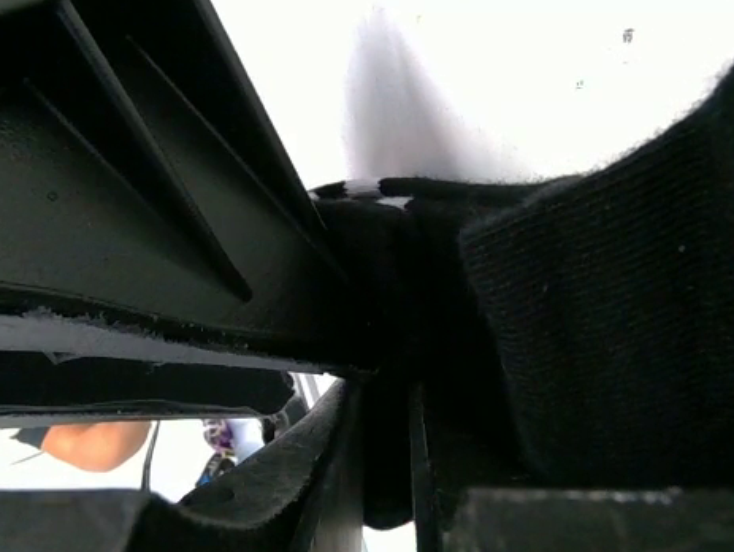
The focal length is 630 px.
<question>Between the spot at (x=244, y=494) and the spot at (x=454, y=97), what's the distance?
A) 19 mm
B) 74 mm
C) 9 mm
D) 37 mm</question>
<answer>B) 74 mm</answer>
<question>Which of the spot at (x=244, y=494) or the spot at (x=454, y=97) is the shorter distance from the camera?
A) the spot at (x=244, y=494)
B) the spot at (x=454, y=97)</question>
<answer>A) the spot at (x=244, y=494)</answer>
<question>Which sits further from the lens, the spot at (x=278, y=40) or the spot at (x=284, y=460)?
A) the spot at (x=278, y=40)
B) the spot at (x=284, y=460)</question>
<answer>A) the spot at (x=278, y=40)</answer>
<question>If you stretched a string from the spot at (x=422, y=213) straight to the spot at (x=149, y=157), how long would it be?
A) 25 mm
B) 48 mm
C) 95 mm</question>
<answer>B) 48 mm</answer>
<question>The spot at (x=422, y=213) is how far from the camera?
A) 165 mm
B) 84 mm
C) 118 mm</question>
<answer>C) 118 mm</answer>
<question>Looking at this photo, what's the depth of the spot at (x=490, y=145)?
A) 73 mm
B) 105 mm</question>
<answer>B) 105 mm</answer>
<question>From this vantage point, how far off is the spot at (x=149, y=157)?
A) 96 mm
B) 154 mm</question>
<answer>A) 96 mm</answer>
